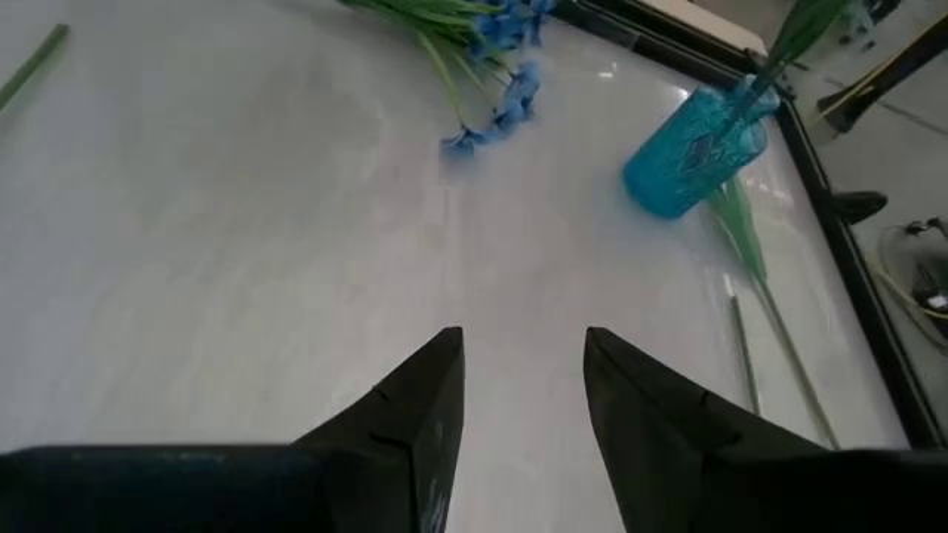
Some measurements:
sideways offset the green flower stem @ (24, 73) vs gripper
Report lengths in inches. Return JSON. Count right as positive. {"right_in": -9}
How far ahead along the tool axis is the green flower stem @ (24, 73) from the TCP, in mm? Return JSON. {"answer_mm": 157}
